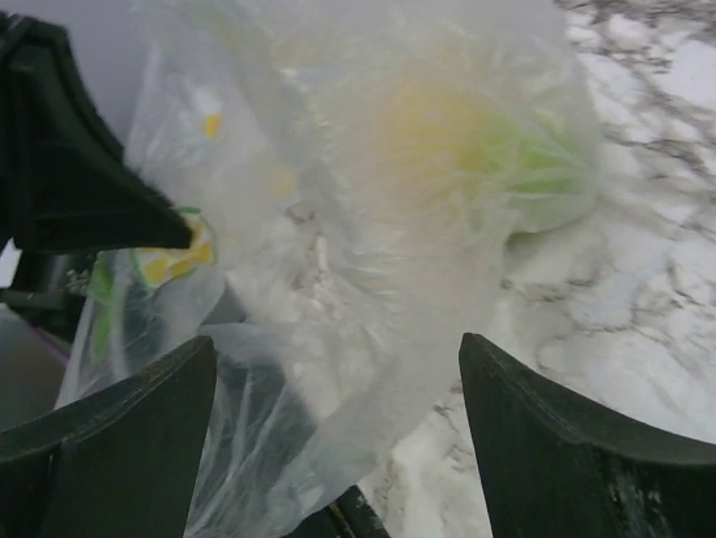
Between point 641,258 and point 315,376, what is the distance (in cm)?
24.4

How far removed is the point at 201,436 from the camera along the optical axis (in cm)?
13.3

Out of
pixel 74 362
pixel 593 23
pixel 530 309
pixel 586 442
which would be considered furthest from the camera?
pixel 593 23

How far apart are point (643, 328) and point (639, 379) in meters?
0.030

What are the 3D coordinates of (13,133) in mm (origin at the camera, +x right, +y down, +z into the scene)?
(-149, -59, 222)

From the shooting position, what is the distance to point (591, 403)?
0.298 ft

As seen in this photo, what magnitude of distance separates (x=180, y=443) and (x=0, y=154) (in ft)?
0.600

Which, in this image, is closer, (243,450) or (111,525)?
(111,525)

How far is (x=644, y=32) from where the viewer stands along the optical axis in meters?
0.369

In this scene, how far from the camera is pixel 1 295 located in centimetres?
37.3

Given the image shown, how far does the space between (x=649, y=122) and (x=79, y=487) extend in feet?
1.247

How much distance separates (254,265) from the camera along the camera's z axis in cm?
48.4

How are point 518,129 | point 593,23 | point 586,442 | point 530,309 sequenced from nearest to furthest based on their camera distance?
point 586,442 < point 518,129 < point 530,309 < point 593,23

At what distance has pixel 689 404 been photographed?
27.7cm

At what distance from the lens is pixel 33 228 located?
25.3 centimetres

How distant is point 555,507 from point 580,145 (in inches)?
9.69

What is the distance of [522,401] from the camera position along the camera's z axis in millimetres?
93

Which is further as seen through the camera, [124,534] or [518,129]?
[518,129]

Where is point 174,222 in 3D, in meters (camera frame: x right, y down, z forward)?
(-0.101, -0.025, 0.284)

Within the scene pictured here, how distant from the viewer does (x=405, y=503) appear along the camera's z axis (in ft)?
1.101

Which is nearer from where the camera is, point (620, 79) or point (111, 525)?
point (111, 525)

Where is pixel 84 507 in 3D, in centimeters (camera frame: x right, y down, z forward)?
(-4.2, 3.6, 7.7)

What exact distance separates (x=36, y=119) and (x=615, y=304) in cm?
32.4
